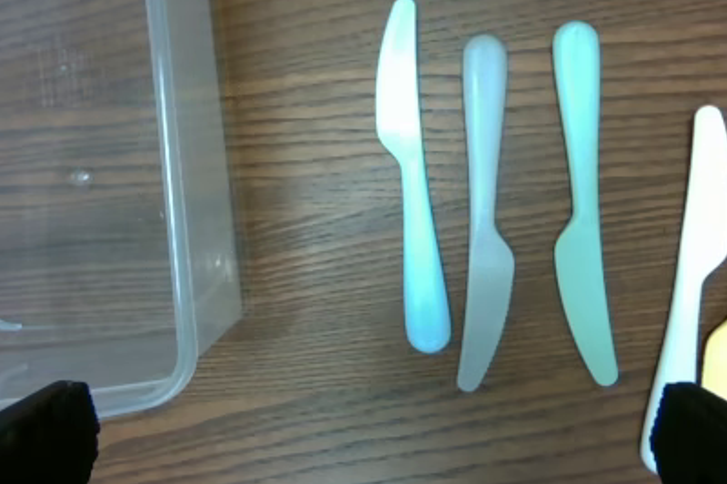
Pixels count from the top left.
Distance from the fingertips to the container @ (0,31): 13.0 inches.
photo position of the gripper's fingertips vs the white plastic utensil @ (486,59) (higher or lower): Lower.
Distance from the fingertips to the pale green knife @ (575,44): 9.7 inches.
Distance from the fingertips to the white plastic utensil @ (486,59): 9.2 inches.
